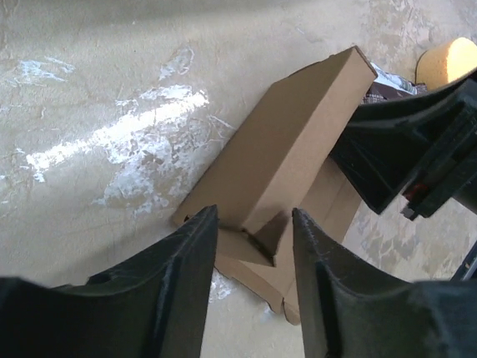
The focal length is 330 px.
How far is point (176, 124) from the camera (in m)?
0.211
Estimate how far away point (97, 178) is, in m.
0.182
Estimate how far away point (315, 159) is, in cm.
16.6
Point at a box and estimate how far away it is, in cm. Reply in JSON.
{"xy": [273, 169], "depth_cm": 15.7}
